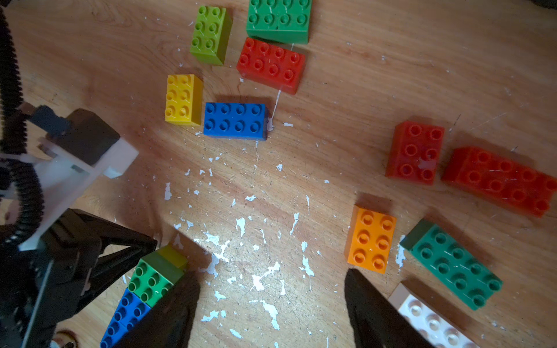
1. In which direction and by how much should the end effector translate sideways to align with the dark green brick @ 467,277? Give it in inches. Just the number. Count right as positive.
6.2
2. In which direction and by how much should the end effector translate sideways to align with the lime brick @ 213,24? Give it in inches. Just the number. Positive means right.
-2.6
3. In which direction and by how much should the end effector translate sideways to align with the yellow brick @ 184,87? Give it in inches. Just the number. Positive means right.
-3.9
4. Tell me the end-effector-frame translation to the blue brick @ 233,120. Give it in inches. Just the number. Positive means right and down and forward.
(-1.7, -1.6, 5.4)
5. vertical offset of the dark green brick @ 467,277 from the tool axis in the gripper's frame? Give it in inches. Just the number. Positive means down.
2.2
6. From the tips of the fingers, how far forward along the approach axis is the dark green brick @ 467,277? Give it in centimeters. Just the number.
4.4
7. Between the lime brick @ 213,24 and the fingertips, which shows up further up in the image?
the lime brick @ 213,24
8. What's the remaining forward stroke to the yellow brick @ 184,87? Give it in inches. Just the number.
6.5
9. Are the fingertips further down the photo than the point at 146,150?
yes
